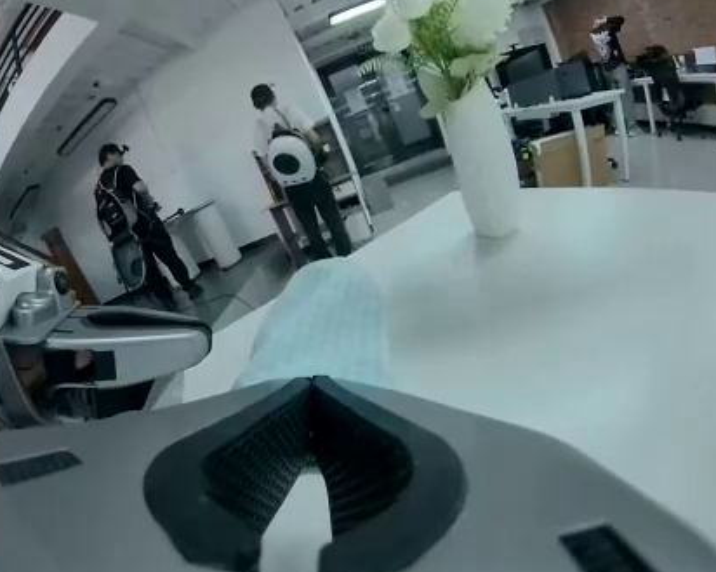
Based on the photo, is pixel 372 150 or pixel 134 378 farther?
pixel 372 150

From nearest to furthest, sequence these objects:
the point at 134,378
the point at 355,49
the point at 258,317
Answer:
the point at 134,378 < the point at 258,317 < the point at 355,49

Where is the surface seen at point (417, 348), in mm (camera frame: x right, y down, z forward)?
(52, 54, 228)

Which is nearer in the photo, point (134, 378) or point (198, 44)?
point (134, 378)

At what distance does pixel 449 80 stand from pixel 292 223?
267.4cm

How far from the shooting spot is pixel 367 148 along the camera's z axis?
4348mm

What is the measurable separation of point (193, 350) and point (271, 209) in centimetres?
256.2

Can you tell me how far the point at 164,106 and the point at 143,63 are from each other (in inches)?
22.80

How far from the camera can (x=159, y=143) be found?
7.345ft

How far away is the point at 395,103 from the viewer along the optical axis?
13.340 ft

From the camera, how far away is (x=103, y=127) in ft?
6.53

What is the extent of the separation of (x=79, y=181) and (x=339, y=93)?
174.45 inches

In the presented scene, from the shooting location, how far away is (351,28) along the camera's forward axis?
281.0 cm

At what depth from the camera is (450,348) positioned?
0.704 feet

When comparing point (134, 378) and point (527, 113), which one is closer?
point (134, 378)

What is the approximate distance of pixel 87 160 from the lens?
212.0 centimetres

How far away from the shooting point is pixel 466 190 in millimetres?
324

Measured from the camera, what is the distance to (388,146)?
4.39 m

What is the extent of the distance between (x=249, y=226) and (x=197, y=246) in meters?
0.72

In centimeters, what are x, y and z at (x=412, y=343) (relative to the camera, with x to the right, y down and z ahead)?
(4.8, 5.0, 23.4)

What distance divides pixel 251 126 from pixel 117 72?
1709mm

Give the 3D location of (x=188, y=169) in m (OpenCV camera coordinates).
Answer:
(-1.932, -1.322, 2.441)

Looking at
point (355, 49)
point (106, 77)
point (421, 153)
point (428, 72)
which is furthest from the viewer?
point (421, 153)
